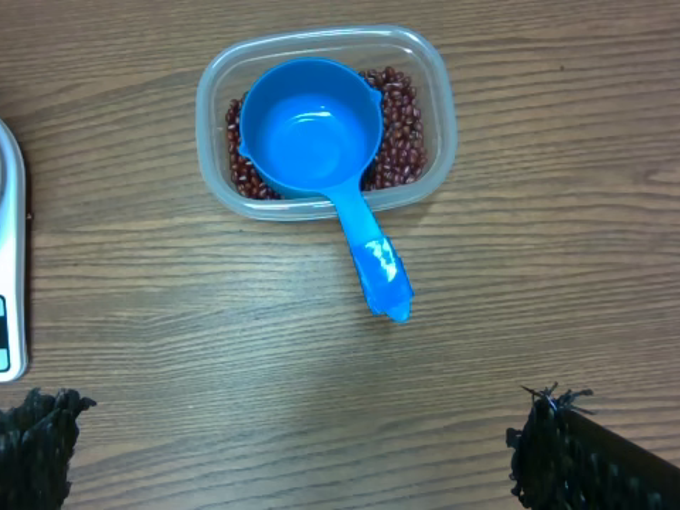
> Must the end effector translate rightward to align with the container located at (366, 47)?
yes
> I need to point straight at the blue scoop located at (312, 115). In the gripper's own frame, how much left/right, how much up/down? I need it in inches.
right 0.2 in, then up 1.0 in
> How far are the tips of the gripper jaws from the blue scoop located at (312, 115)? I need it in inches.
10.5 in
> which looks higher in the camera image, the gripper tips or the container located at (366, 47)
the container located at (366, 47)
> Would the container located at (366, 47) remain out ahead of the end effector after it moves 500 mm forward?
no
